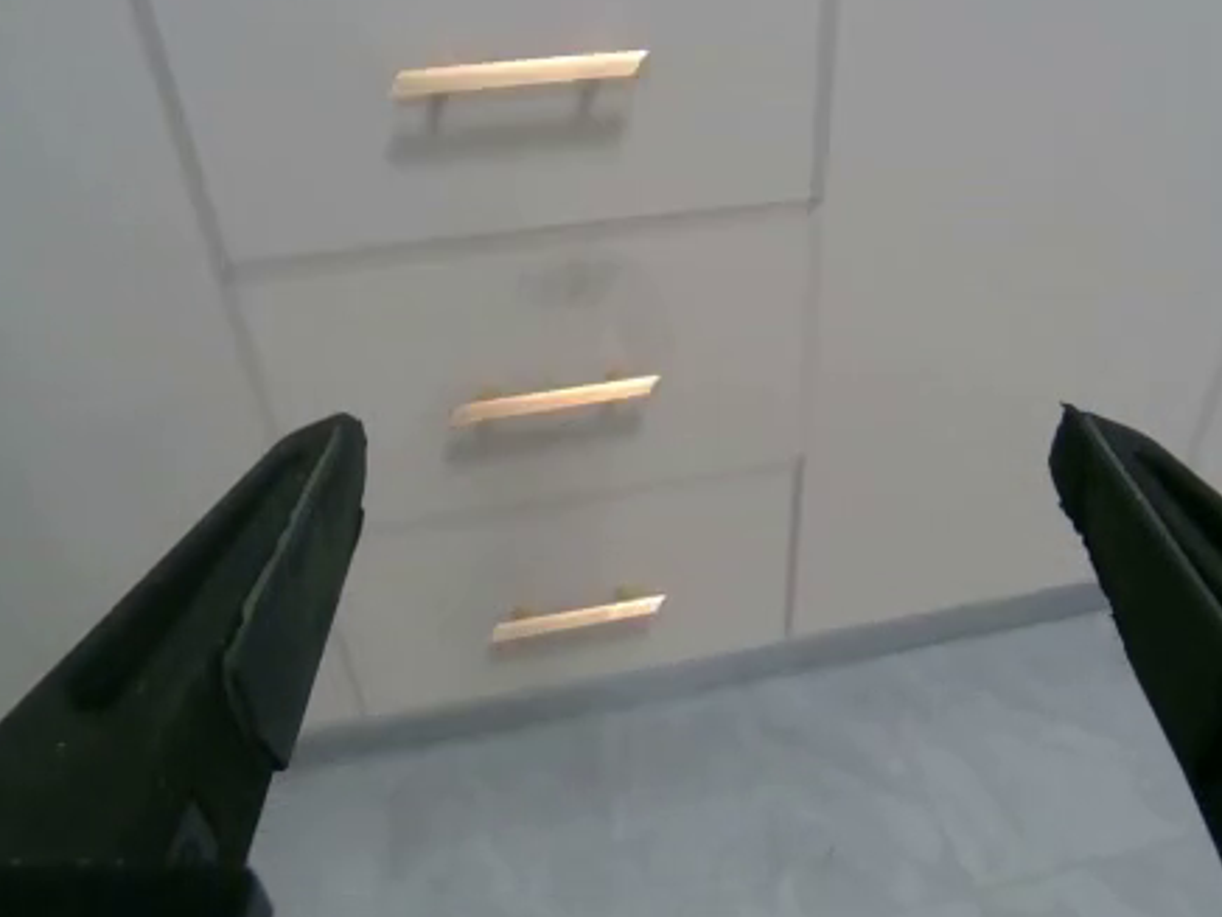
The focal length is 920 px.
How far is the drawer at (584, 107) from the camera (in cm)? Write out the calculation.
True span ≈ 42.2 cm
Endpoints: (183, 107), (814, 107)
Apparent span = 814 - 183 = 631 px
Distance = focal length × true span / apparent span = 920 × 42.2 / 631 = 61.5 cm
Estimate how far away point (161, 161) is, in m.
0.572
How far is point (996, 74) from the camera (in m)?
0.685
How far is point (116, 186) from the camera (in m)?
0.573
